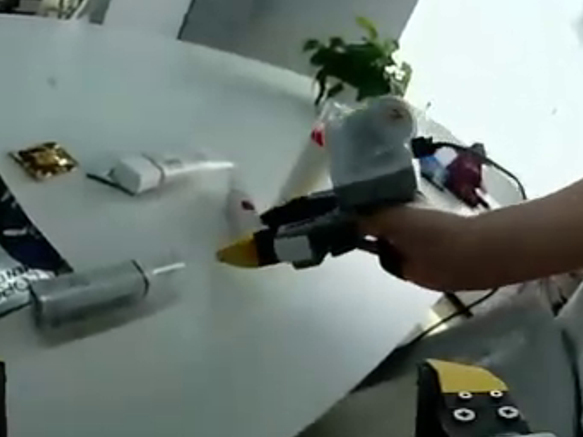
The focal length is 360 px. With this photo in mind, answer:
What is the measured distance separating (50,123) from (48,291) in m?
0.297

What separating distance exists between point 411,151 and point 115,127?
15.50 inches

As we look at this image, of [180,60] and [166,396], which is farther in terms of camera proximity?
[180,60]

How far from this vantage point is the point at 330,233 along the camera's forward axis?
280 millimetres

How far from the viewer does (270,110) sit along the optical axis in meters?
0.888

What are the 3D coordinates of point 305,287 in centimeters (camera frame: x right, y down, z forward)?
(1.6, 7.3, 37.9)

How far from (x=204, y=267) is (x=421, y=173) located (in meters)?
0.999

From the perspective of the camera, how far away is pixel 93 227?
0.948 ft

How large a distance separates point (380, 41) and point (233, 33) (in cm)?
253.1

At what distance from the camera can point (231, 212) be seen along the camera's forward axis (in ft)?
1.314

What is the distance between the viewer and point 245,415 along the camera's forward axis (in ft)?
0.745

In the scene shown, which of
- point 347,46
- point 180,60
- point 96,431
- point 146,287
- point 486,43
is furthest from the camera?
point 486,43

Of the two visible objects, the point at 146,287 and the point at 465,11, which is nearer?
the point at 146,287

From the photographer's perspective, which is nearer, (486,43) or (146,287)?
(146,287)

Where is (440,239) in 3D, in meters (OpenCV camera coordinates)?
(0.111, 0.016, 0.252)

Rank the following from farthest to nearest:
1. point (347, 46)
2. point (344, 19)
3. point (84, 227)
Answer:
point (344, 19) > point (347, 46) > point (84, 227)

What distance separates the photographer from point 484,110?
86.17 inches

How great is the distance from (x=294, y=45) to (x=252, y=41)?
472 mm

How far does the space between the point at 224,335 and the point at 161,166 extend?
20.0cm

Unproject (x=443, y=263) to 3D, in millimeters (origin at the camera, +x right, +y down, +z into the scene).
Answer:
(115, 34, 253)

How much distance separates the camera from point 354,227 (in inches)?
10.90

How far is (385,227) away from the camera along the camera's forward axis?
26.9 cm

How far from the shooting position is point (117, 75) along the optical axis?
0.615 meters
